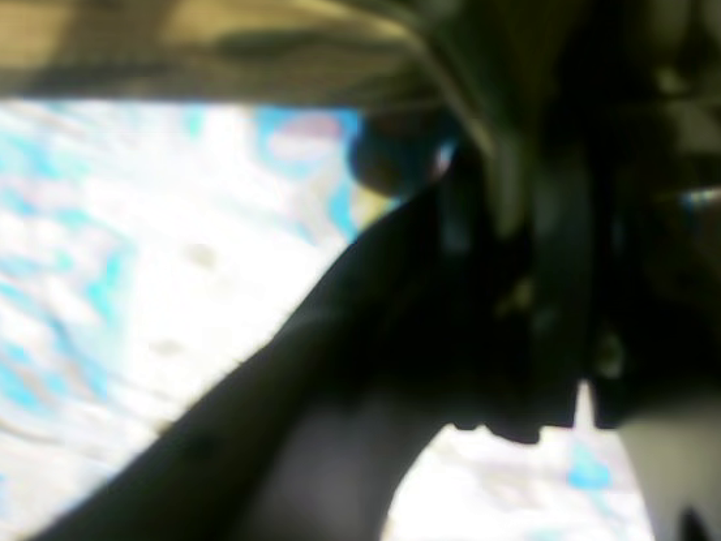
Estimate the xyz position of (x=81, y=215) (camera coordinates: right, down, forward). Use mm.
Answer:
(-61, -13, 181)

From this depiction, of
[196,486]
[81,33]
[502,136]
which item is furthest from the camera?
[81,33]

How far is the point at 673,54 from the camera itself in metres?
0.103

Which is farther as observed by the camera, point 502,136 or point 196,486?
point 502,136

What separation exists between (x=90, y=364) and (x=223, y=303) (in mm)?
50

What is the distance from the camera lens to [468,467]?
7.40 inches

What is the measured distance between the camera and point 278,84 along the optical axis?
13.0 cm

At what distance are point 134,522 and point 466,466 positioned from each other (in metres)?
0.137

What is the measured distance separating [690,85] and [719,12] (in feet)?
0.040

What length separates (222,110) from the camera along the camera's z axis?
0.456 ft

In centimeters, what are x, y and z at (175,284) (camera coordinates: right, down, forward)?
(-4.2, 0.3, 18.5)

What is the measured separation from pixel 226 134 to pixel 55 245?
2.60 inches

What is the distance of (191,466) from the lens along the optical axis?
6.7 cm

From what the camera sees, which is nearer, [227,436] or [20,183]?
[227,436]

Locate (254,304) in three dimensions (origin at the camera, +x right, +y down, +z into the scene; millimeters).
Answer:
(-23, 8, 179)

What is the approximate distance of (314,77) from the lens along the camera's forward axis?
12.6 cm

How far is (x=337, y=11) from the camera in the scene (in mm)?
114

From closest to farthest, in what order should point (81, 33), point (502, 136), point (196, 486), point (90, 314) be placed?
point (196, 486), point (502, 136), point (81, 33), point (90, 314)

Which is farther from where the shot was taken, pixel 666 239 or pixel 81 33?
pixel 81 33

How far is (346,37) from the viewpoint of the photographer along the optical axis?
0.117 meters

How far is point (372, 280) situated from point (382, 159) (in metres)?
0.051

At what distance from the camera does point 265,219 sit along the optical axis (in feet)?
0.533
